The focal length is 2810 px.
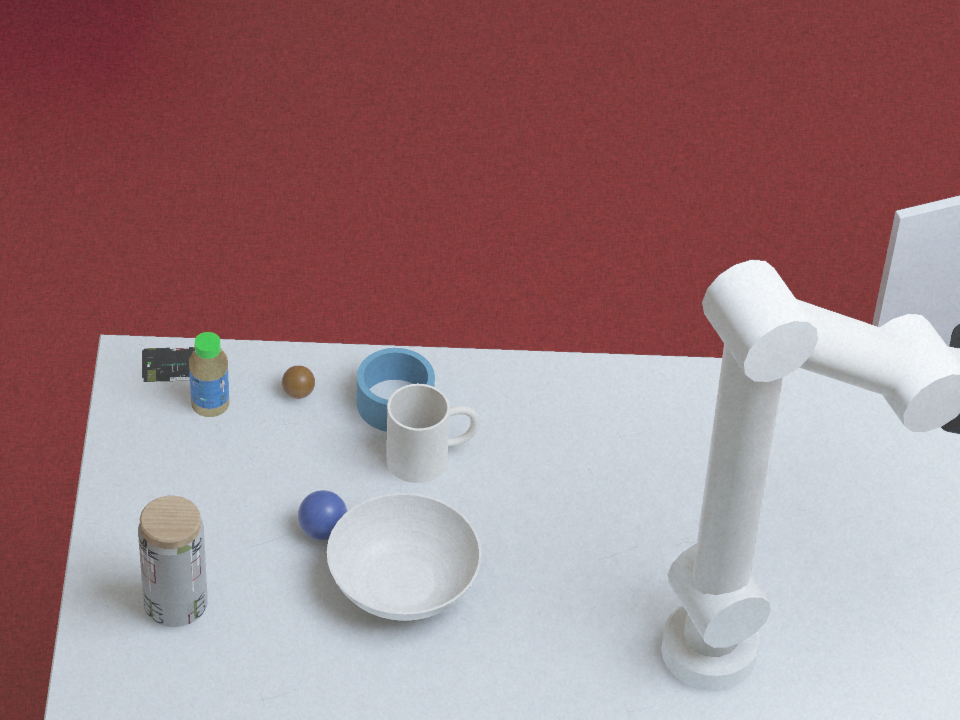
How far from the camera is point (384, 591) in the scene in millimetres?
3147

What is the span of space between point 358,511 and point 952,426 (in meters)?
0.685

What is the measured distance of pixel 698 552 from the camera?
2.966 m

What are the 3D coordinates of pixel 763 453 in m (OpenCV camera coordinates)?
(0.284, 0.094, 2.823)

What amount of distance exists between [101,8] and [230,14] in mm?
226

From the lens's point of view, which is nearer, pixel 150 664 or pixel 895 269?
pixel 150 664

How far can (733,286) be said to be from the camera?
269.7 cm

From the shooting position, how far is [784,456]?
3.311 m

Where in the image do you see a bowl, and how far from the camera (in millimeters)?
(404, 555), 3183 millimeters

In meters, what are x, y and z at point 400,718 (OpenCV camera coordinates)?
(-0.086, 0.387, 3.036)

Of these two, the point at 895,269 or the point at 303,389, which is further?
the point at 895,269

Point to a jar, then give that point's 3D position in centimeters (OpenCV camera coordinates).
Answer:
(172, 561), at (-32.9, 21.6, 301.5)

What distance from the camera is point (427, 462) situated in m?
3.237

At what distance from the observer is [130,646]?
3087mm

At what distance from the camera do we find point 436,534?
3.183 metres

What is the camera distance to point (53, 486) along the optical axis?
4193 millimetres

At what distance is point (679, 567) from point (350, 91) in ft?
6.431

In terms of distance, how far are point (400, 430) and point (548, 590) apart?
24.8cm
